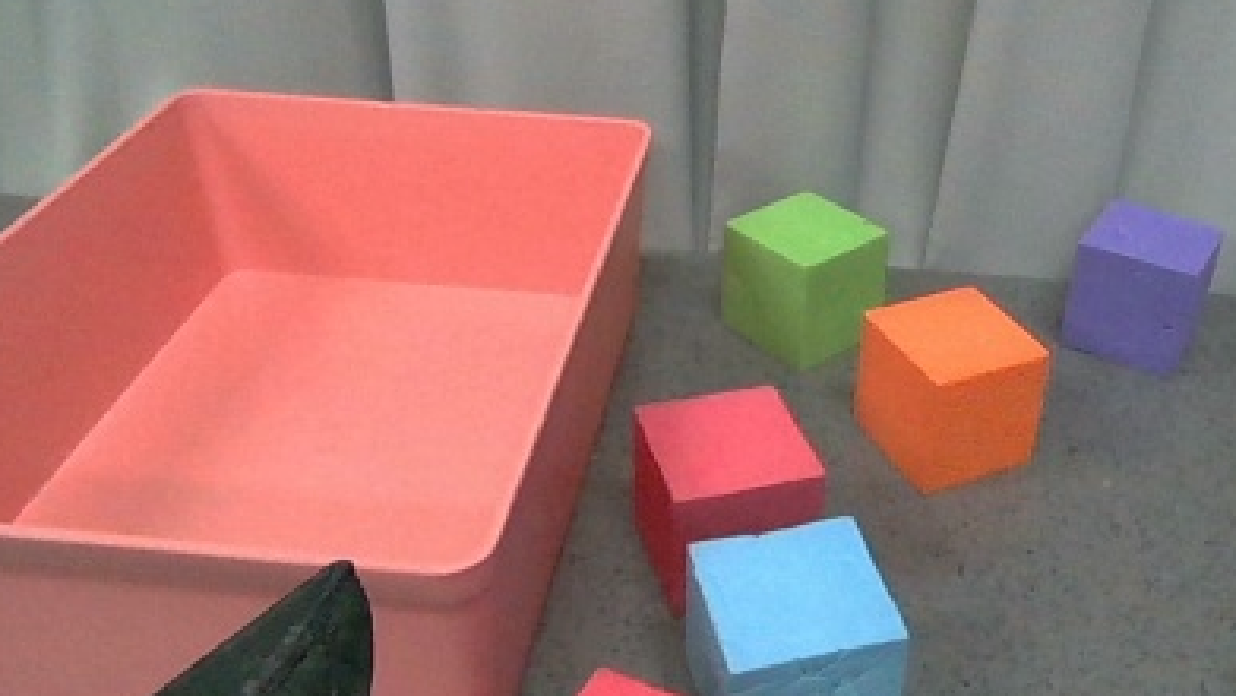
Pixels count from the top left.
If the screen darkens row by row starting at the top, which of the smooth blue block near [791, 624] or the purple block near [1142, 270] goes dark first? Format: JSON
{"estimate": "the purple block"}
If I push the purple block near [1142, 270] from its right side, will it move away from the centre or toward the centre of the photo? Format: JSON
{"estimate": "toward the centre"}
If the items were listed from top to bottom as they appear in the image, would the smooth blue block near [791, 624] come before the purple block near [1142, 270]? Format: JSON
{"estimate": "no"}
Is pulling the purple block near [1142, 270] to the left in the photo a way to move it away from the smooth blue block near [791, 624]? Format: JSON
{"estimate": "no"}
